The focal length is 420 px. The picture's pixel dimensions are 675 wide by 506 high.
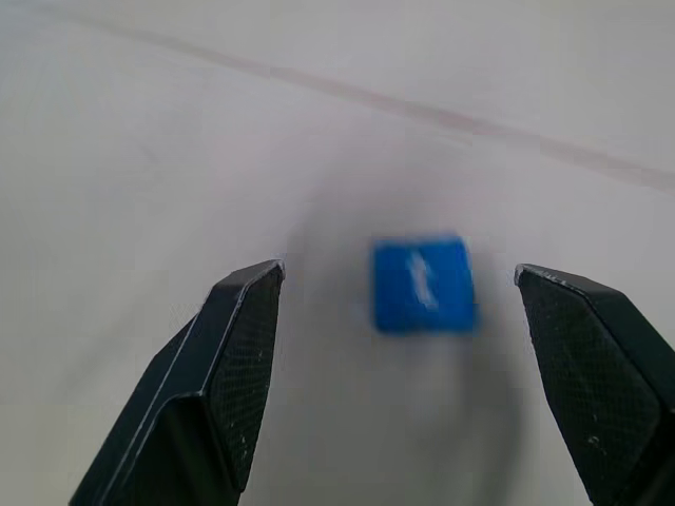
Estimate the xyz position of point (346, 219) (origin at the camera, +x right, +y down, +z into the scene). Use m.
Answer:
(0.005, -0.011, 0.141)

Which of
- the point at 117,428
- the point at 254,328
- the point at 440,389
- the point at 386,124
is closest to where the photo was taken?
the point at 117,428

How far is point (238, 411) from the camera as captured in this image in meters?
0.07

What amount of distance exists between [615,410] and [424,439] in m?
0.05

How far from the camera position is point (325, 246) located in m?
0.14

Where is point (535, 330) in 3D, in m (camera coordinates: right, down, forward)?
(0.045, 0.017, 0.092)

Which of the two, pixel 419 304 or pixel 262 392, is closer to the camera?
pixel 262 392

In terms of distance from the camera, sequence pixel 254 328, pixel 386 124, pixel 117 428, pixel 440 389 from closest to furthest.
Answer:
pixel 117 428 → pixel 254 328 → pixel 440 389 → pixel 386 124

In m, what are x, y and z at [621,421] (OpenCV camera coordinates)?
(0.043, 0.025, 0.062)

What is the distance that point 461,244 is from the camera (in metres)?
0.12

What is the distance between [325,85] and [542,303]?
0.442 ft

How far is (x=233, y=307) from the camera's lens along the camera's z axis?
0.230 feet

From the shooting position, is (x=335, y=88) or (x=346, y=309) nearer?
(x=346, y=309)

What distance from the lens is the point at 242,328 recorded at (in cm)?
7.1

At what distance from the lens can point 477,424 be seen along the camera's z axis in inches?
3.96

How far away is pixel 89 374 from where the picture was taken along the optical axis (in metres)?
0.12

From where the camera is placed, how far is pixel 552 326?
8.4cm

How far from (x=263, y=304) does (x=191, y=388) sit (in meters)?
0.03

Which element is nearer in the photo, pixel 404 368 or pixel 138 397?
pixel 138 397

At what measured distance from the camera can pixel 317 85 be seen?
18.3 cm
